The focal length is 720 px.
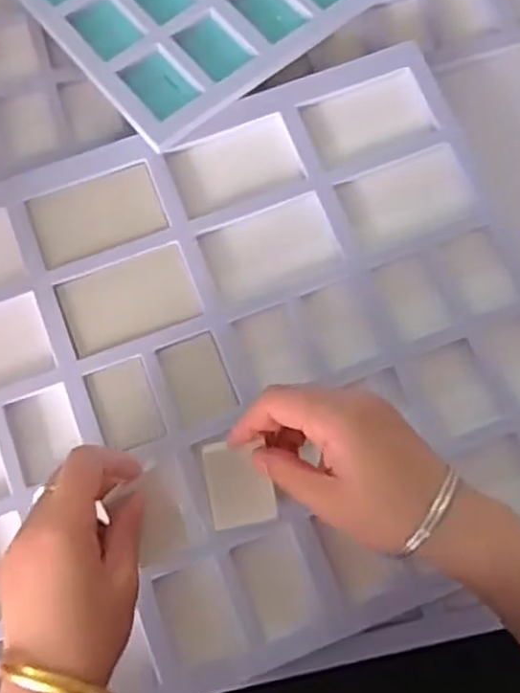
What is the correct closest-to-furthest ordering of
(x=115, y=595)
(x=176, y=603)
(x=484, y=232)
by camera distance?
(x=115, y=595)
(x=176, y=603)
(x=484, y=232)

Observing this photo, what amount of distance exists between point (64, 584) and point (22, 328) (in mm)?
176

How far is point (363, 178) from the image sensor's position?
510mm

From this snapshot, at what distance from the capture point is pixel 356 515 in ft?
1.299

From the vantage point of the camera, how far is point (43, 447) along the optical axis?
46.6 centimetres

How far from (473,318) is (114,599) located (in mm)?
288

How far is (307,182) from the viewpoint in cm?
50.5

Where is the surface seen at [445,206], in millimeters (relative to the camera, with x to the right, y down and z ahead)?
(129, -99, 512)

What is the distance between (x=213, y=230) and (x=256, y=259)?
37 millimetres

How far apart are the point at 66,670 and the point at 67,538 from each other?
2.28 inches

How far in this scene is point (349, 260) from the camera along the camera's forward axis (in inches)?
19.70

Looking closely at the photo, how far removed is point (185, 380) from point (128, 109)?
0.195m

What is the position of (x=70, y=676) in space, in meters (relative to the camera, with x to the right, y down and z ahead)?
(-0.090, 0.154, 0.354)

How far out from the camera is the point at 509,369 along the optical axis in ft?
1.625

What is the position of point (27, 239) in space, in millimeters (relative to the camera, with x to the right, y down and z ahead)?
(-160, -73, 478)

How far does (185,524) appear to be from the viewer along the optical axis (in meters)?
0.457

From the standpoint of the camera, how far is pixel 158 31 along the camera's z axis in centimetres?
50.3

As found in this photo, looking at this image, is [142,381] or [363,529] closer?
[363,529]

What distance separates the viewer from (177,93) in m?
0.506

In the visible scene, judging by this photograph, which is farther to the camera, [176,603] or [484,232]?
[484,232]

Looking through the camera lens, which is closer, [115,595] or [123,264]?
[115,595]

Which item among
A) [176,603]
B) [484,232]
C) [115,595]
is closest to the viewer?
[115,595]

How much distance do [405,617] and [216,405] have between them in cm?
16.7
